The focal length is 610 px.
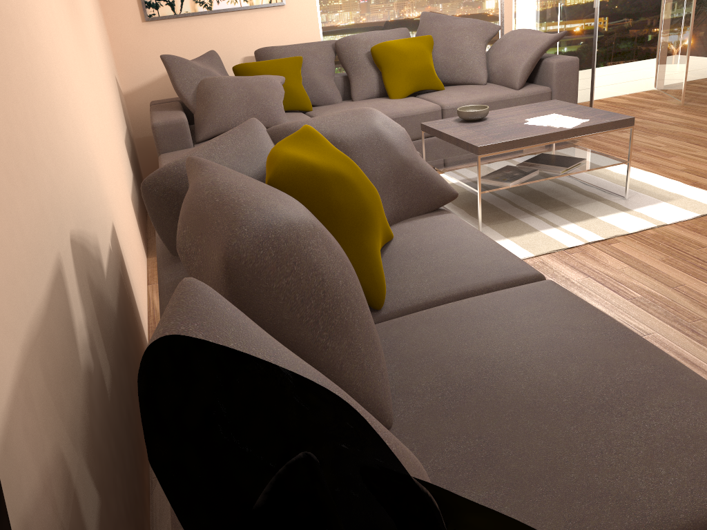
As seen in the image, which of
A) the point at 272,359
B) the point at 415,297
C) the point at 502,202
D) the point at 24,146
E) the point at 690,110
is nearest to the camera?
the point at 272,359

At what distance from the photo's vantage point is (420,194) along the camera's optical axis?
2668 mm

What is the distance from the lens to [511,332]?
171cm

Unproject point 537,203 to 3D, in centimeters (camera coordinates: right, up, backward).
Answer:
(127, 43, -423)

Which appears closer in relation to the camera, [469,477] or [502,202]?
[469,477]

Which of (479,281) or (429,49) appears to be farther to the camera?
(429,49)

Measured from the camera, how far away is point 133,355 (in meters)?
2.45

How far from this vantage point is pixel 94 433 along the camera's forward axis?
1489 mm

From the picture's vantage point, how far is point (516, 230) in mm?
3829

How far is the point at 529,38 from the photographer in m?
5.25

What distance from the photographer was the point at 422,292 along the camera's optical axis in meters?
2.03

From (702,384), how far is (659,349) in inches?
6.5

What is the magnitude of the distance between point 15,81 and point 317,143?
978 mm

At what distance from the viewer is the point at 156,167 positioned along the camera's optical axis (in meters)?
5.87

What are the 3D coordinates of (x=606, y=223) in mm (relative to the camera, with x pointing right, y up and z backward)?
(1565, 258, -3786)

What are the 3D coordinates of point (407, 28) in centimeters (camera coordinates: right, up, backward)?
(51, 224, -579)

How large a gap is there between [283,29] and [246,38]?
0.36 m

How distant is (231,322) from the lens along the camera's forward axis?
0.94 meters

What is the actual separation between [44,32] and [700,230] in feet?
11.4

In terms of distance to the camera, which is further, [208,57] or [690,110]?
[690,110]

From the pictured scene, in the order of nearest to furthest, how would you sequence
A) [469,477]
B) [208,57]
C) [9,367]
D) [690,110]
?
[9,367], [469,477], [208,57], [690,110]

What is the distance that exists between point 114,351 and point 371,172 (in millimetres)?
1204

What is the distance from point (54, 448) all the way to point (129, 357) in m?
1.21
